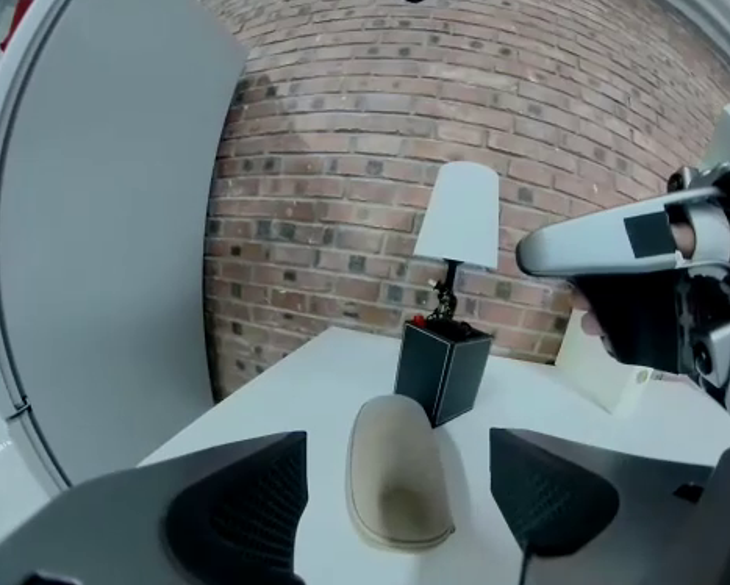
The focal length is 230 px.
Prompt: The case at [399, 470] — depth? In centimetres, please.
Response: 14.0

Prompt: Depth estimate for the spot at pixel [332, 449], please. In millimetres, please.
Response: 220

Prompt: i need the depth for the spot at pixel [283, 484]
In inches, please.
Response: 2.7

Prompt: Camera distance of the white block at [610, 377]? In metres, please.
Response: 0.282

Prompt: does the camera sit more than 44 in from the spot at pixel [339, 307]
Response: No.

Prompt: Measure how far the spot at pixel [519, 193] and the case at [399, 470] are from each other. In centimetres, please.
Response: 60.3

